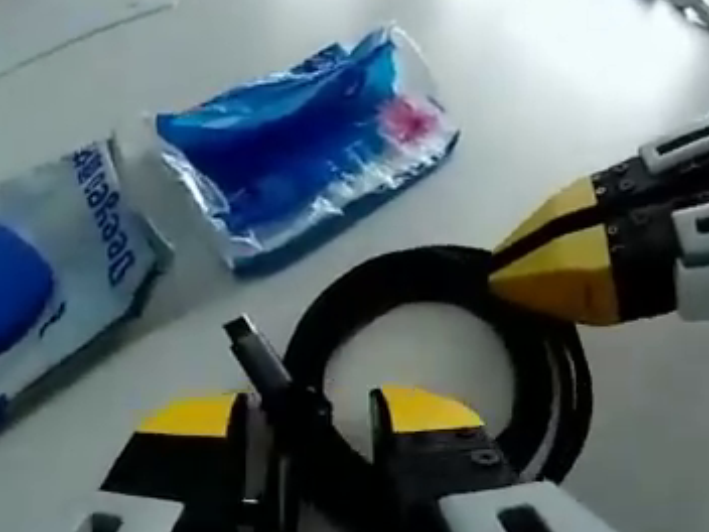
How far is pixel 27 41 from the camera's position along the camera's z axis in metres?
0.294

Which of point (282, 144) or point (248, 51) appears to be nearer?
point (282, 144)

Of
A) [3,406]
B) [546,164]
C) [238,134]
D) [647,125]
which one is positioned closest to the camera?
[3,406]

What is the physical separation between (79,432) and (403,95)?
21.5 centimetres

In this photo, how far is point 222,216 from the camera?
0.501ft

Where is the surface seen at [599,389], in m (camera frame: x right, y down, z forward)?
(0.095, 0.050, 0.140)

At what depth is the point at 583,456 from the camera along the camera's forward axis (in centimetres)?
12.5

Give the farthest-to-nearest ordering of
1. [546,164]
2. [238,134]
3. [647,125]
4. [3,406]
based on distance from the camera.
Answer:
[647,125]
[546,164]
[238,134]
[3,406]

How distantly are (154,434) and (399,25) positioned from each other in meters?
0.327

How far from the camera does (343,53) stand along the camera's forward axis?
0.229 m

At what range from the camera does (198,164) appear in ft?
0.511

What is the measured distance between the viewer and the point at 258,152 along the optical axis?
0.173 metres

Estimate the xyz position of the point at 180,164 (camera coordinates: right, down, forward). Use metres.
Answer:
(-0.065, -0.037, 0.146)

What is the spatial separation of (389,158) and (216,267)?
94 mm

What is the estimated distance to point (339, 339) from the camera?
5.81 inches

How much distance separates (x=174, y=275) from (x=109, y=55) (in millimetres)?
231

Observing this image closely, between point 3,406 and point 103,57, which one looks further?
point 103,57

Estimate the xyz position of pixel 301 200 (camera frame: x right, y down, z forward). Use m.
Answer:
(-0.022, -0.027, 0.173)

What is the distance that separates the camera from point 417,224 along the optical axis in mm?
181

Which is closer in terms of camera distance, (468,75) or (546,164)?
(546,164)

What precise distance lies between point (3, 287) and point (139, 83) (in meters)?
0.171

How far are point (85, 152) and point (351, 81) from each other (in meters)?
0.136

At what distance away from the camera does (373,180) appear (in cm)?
18.7
